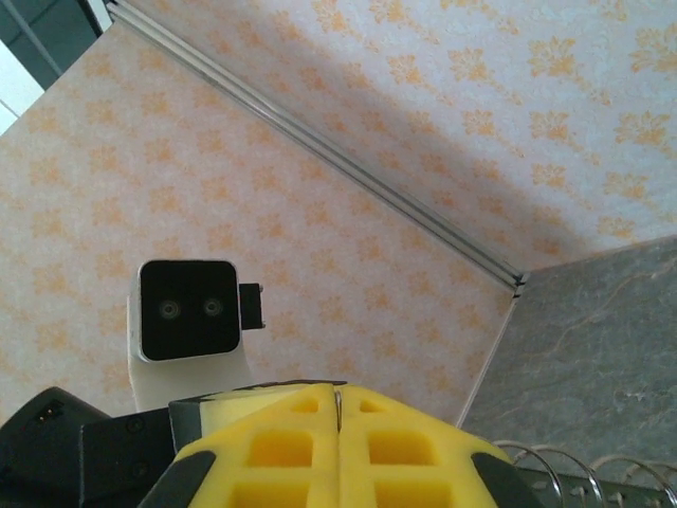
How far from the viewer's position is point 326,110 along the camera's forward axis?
725 millimetres

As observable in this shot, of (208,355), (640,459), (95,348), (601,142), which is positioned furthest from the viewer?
(95,348)

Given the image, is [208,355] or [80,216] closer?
[208,355]

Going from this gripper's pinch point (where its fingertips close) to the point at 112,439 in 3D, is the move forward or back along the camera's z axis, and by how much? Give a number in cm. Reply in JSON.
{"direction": "forward", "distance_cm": 4.8}

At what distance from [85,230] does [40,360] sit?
0.218 m

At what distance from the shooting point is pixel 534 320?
68.4 cm

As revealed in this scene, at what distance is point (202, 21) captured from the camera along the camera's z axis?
27.28 inches

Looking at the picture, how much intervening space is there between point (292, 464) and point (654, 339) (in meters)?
0.538

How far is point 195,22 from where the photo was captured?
70.4 cm

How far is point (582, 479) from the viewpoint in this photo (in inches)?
17.39

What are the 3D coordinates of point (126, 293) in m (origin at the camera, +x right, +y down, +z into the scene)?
(-0.367, 0.073, 0.696)

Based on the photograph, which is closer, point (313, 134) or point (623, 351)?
point (623, 351)

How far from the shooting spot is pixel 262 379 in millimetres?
724

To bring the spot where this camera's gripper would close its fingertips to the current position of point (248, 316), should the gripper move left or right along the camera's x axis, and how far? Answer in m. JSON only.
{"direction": "left", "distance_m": 0.044}

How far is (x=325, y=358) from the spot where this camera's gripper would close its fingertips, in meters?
0.684

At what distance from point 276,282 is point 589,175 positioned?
0.520 metres

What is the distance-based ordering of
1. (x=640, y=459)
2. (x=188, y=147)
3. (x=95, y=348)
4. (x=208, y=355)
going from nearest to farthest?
(x=208, y=355) < (x=640, y=459) < (x=95, y=348) < (x=188, y=147)

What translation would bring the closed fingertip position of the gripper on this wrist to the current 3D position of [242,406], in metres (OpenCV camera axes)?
(-0.026, 0.005, 0.012)

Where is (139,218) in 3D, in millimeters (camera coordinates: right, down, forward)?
(-358, -56, 723)

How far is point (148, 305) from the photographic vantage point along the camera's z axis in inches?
6.61

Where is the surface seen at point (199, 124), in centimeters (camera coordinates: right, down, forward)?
(-27.0, -23.7, 77.5)

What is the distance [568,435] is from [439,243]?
43.4 centimetres

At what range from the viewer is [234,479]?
0.188ft

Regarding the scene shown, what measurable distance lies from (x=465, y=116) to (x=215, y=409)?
54.3 centimetres

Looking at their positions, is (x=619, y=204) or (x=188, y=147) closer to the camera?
(x=619, y=204)

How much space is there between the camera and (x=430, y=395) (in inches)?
31.18

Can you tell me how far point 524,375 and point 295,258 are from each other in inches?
16.94
